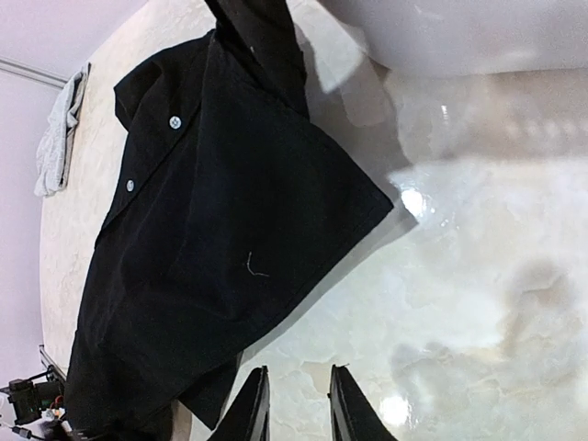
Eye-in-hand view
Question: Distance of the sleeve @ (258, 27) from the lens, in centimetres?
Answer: ~13.5 centimetres

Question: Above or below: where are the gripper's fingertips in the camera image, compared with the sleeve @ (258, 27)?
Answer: Below

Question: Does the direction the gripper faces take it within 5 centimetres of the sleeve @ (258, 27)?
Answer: No

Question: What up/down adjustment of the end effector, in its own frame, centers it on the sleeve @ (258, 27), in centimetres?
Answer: Up: 11.7 centimetres

